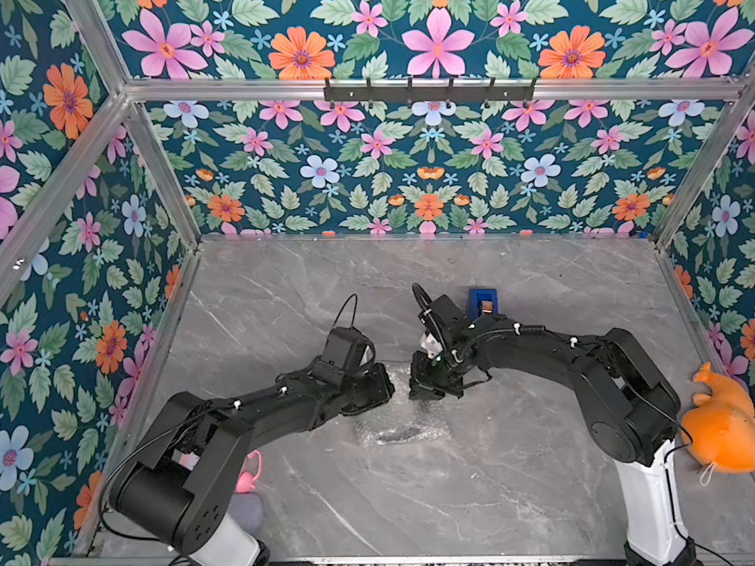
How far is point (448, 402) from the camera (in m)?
0.950
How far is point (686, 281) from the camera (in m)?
1.187
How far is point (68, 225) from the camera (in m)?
0.832
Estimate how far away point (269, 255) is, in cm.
120.4
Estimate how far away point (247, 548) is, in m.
0.627
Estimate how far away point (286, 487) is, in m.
0.858
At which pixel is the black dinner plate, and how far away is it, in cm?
(405, 433), 88.6 cm
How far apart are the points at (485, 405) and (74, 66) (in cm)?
94.8
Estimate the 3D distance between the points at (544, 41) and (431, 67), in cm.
20.9
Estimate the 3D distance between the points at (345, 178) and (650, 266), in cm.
75.1
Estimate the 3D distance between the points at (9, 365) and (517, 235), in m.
1.050
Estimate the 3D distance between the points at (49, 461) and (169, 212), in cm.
59.4
